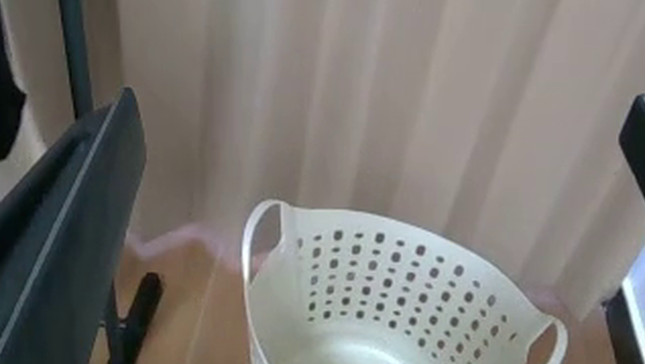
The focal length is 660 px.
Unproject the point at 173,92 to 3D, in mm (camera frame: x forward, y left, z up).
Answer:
(1143, 259, 157)

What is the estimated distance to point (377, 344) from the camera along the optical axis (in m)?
1.226

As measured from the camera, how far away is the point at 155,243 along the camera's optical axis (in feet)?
4.427

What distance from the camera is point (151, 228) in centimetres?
134.1

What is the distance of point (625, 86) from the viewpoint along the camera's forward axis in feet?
3.221

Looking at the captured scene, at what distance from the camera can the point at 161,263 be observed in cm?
131.4

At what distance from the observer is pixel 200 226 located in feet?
4.517

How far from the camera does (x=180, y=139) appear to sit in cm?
122.0

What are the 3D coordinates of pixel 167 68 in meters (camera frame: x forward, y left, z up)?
(1.108, 0.261, 0.194)

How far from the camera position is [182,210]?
1.351 metres

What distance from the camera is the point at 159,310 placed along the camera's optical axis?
124.0cm
